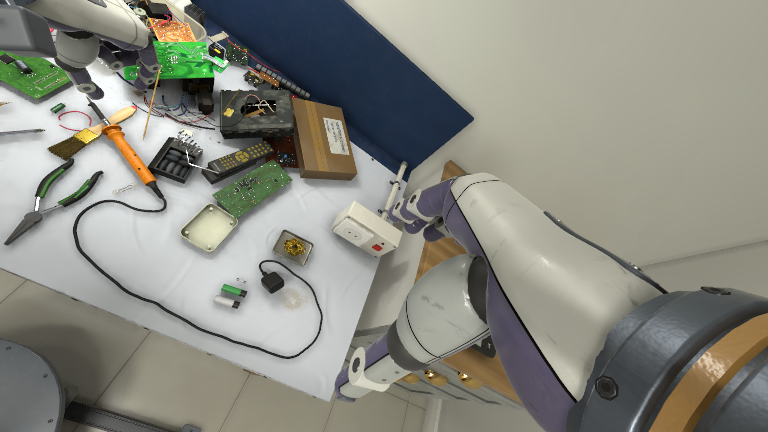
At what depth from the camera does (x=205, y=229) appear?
0.62m

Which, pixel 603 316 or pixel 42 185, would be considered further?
pixel 42 185

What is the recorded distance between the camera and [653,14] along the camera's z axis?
572 millimetres

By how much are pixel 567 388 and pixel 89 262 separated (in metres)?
0.71

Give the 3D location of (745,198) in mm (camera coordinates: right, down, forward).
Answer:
(991, -48, 793)

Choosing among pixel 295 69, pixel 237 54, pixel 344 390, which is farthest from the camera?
pixel 295 69

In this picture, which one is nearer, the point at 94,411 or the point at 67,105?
the point at 67,105

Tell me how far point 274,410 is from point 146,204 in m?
1.02

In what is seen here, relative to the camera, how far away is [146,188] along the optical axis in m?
0.59

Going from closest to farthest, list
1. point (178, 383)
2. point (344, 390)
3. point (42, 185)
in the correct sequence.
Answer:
point (344, 390) → point (42, 185) → point (178, 383)

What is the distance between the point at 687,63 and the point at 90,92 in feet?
3.42

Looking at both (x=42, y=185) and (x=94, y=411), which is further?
(x=94, y=411)

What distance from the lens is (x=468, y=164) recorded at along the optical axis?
979mm

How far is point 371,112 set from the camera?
36.16 inches

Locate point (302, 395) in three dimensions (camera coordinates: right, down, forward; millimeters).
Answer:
(-357, 785, 1266)

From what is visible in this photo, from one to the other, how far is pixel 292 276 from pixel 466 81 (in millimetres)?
672

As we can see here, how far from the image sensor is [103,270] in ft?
1.66

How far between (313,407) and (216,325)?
3.094 feet

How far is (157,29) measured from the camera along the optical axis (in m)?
0.67

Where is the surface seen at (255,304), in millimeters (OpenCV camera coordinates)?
(-274, 189, 618)

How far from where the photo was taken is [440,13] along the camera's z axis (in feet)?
2.21

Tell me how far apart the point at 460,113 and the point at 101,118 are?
2.726ft

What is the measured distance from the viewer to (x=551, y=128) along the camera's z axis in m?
0.80
